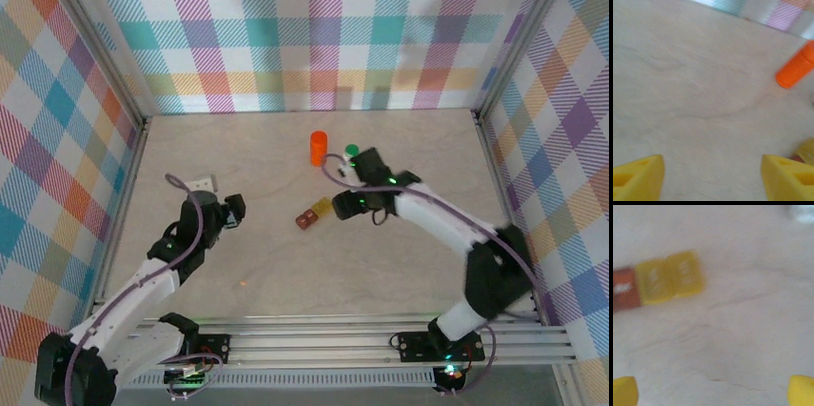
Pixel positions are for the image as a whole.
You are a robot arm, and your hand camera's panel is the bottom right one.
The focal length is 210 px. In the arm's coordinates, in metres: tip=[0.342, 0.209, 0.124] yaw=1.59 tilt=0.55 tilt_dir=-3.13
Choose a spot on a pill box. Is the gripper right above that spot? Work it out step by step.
Pill box: pixel (642, 289)
Spot straight below the gripper: (712, 355)
Gap right in the picture ≈ -0.064 m
Gap up in the picture ≈ 0.064 m
Picture right, in the arm's axes = (cos(yaw), sin(yaw)) = (cos(1.59), sin(1.59)) = (-0.019, 1.000)
Picture up, in the arm's axes = (-sin(yaw), cos(yaw)) = (-1.000, -0.019)
Move = gap right × picture right + gap up × picture up = -0.064 × (-0.019, 1.000) + 0.064 × (-1.000, -0.019) = (-0.063, -0.065) m
Target = tip + move = (0.342, 0.209) + (-0.063, -0.065) = (0.279, 0.144) m
Distance to move = √((-0.063)² + (-0.065)²) = 0.091 m
Lined up (within 0.02 m)? 0.091 ≥ 0.02, so no
